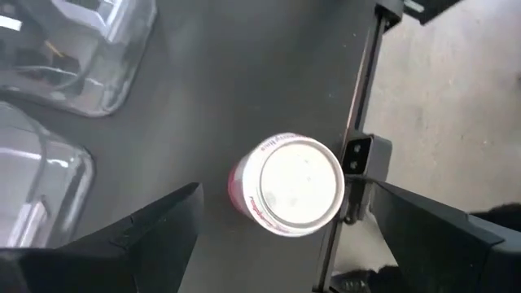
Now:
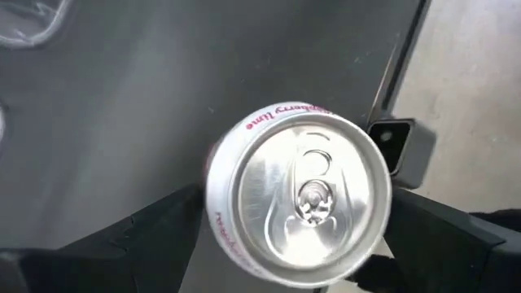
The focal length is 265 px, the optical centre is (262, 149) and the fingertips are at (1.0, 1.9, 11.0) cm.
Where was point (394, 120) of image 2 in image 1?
[363, 136]
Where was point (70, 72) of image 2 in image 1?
[131, 128]
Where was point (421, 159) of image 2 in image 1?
[382, 163]
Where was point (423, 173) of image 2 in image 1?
[387, 173]
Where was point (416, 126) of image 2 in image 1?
[375, 139]
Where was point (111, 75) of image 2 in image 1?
[157, 126]
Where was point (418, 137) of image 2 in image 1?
[378, 147]
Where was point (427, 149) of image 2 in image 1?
[387, 155]
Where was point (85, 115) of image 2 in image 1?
[141, 155]
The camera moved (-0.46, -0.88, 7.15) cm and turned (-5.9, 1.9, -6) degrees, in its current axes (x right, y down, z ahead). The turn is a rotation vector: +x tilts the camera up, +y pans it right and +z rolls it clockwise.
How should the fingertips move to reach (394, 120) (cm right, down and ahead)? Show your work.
Same point in image 1: (363, 136)
Lens distortion: small
Without the rotation = (363, 136) rotated by (5.9, -1.9, 6) degrees = (356, 119)
Shift in x = 356 - 394 = -38 px
Pixels from centre = 356 - 262 = 94 px
Depth = (focal length * move right - pixels from centre * move ahead) / shift = (265 * (-0.46) - 94 * 7.15) / (-38) = (-121.9 - 672.1) / (-38) = -794 / (-38) = 20.9 cm
Right of the camera = (x - centre x) * depth / focal length = (394 - 262) * 20.9 / 265 = 10.4 cm
Down from the camera = (y - centre y) * depth / focal length = (120 - 149) * 20.9 / 265 = -2.3 cm
From the fingertips = (right, down, depth) - fingertips = (10.4, -2.3, 20.9) - (1.0, 1.9, 11.0) = (9.4, -4.2, 9.9) cm
Is that point where the fingertips would close? no
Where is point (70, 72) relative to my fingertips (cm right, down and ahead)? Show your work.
Same point in image 1: (131, 128)
Lens distortion: small
Without the rotation = (131, 128) rotated by (5.9, -1.9, 6) degrees = (122, 85)
Shift in x = 122 - 70 = 52 px
Pixels from centre = 122 - 262 = -140 px
Depth = (focal length * move right - pixels from centre * move ahead) / shift = (265 * (-0.46) - (-140) * 7.15) / 52 = (-121.9 - (-1001)) / 52 = 879.1 / 52 = 16.9 cm
Right of the camera: about -12.4 cm
Down from the camera: about -5.0 cm
From the fingertips = (right, down, depth) - fingertips = (-12.4, -5.0, 16.9) - (1.0, 1.9, 11.0) = (-13.4, -6.9, 5.9) cm
Is that point where the fingertips would close? no
